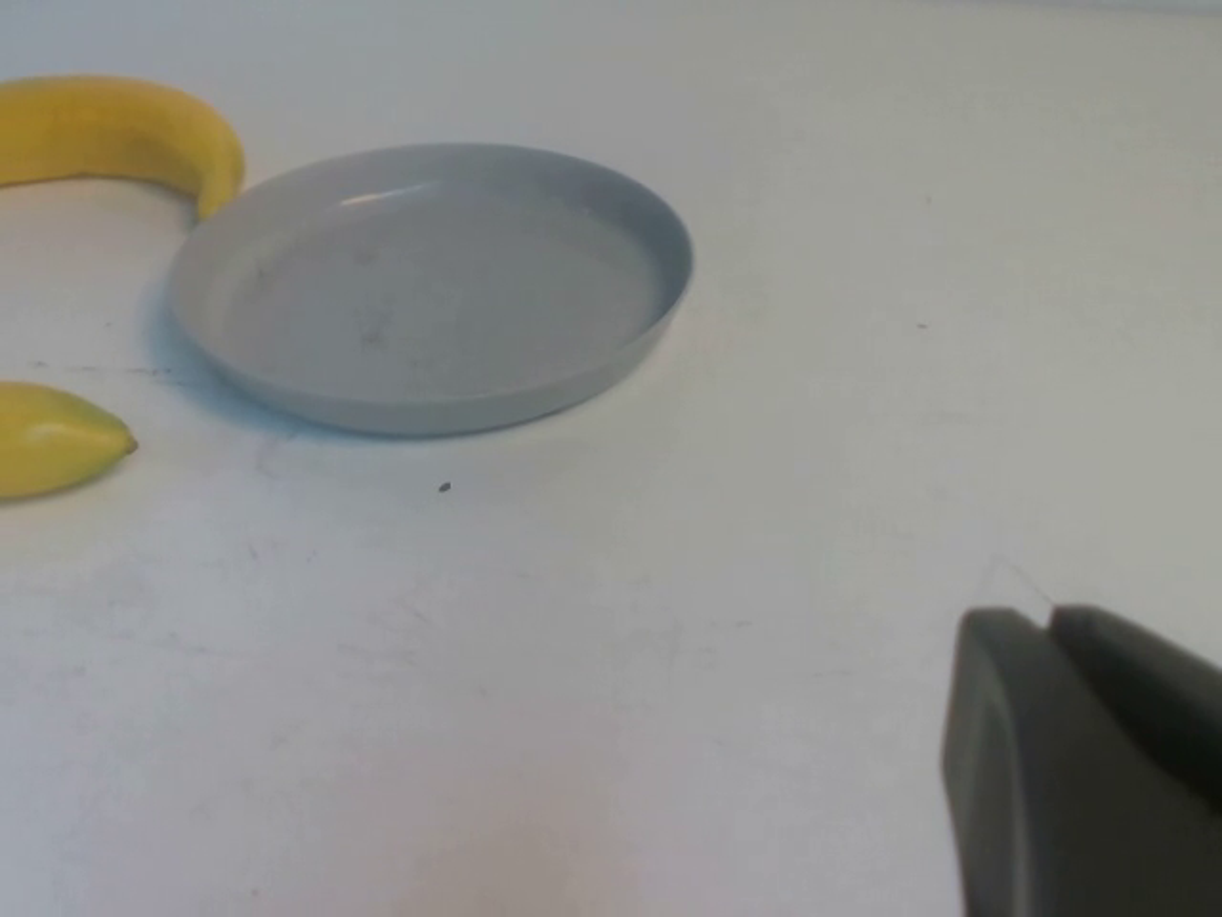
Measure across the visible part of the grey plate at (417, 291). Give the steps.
Physical size ≈ 19.1 cm
Opposite edges: (168, 290), (682, 290)
Size in the image = 682 - 168 = 514 px
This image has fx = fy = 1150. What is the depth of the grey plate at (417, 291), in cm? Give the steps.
Distance from the camera = focal length × physical size / size in the image = 1150 × 19.1 / 514 = 42.7 cm
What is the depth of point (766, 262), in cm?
48.6
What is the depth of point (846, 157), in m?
0.57
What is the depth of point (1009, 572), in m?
0.35
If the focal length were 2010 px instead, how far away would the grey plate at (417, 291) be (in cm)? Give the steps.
Distance from the camera = focal length × physical size / size in the image = 2010 × 19.1 / 514 = 74.7 cm
